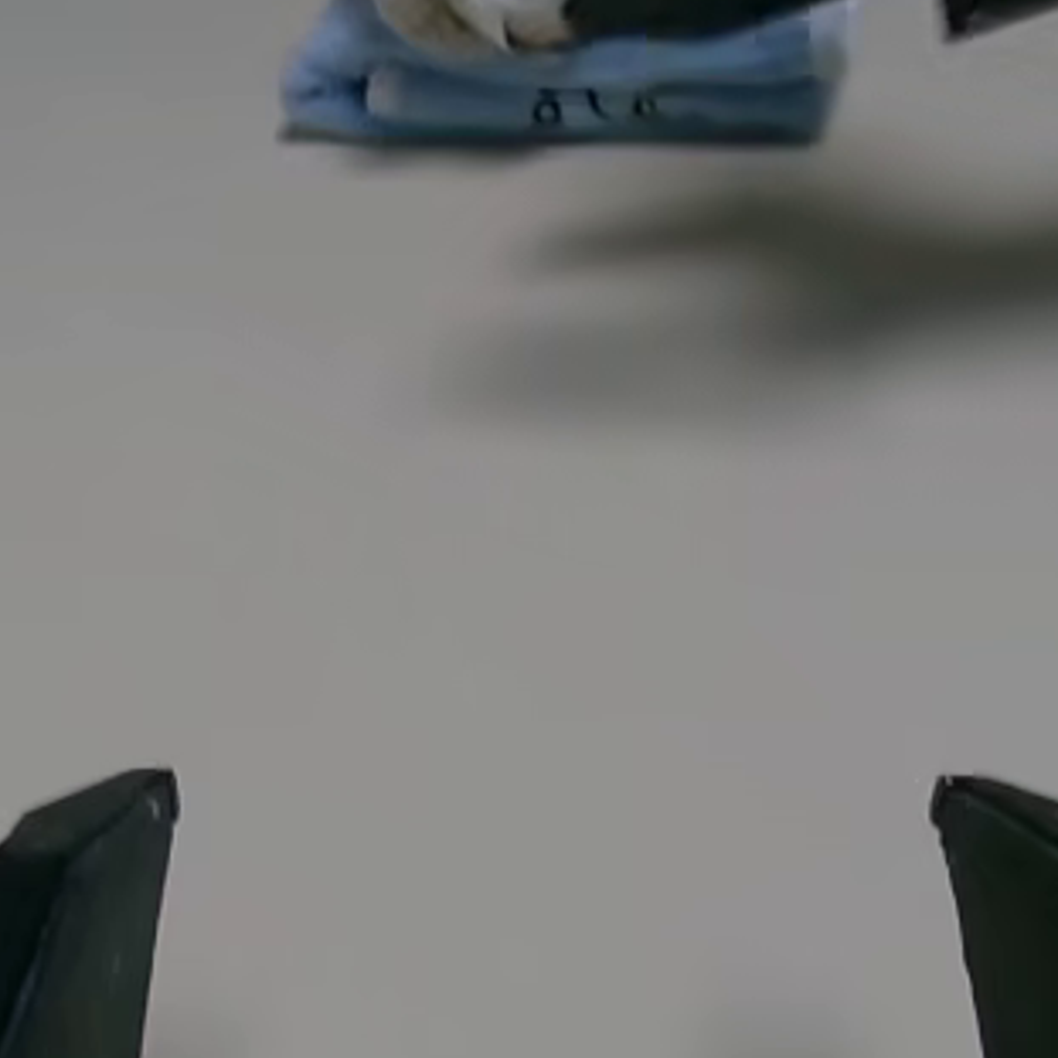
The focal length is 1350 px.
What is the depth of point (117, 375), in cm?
35.8
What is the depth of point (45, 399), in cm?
35.2
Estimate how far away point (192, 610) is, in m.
0.273
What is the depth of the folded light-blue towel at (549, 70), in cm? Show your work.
True span: about 17.6 cm
Edges: (296, 54), (840, 90)
Apparent span = sqrt((840 - 296)^2 + (90 - 54)^2) = 545 px
Distance from the camera = focal length * true span / apparent span = 1350 * 17.6 / 545 = 43.6 cm
